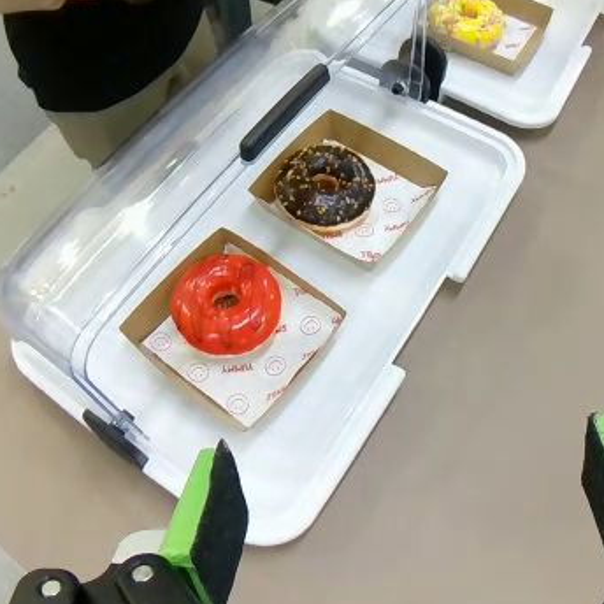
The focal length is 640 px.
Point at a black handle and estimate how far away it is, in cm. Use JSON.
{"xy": [316, 78], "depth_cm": 42.1}
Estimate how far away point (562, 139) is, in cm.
67.0
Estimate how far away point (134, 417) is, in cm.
47.8
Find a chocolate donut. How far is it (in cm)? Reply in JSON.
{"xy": [325, 183], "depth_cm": 58.6}
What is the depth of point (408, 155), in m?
0.61
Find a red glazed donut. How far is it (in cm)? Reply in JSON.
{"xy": [227, 297], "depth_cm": 51.9}
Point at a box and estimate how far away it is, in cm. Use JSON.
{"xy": [387, 222], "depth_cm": 59.2}
